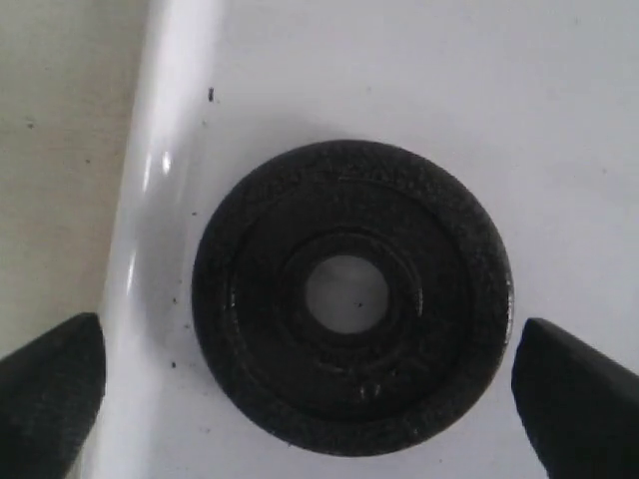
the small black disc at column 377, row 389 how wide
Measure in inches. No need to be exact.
It's about 3 in across.
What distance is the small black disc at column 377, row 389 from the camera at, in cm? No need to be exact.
Around 14 cm.
